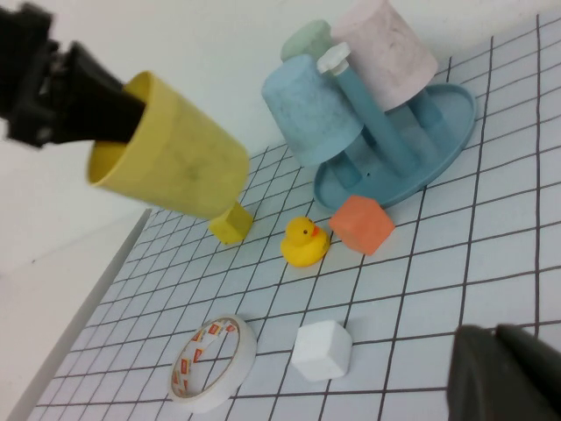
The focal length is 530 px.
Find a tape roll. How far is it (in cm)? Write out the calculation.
Location: (203, 401)
Opposite edges: (184, 402), (244, 322)
Size in pixels = √((244 − 184)² + (402 − 322)²) = 100 px
Physical size ≈ 8.2 cm
Distance from the camera = focal length × physical size / size in pixels = 530 × 8.2 / 100 = 43.5 cm
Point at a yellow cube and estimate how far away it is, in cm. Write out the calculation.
Location: (230, 227)
Opposite edges: (218, 238), (245, 211)
Size in pixels = √((245 − 218)² + (238 − 211)²) = 38 px
Physical size ≈ 4.7 cm
Distance from the camera = focal length × physical size / size in pixels = 530 × 4.7 / 38 = 65.6 cm
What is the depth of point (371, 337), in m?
0.378
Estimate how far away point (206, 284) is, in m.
0.621
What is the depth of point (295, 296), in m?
0.475
